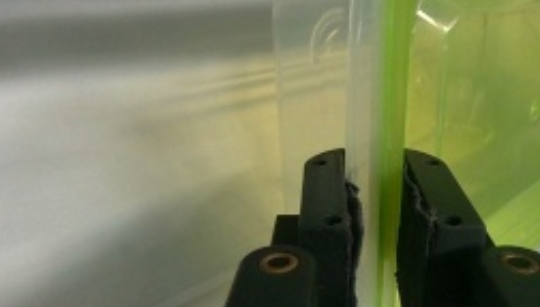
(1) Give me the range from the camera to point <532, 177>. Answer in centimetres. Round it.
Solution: 19 cm
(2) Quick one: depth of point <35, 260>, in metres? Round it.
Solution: 0.12 m
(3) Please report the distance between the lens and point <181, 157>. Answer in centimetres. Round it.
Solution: 14 cm
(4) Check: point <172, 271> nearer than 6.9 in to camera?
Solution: yes
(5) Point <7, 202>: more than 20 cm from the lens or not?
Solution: no
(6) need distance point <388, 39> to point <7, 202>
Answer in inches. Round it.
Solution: 4 in
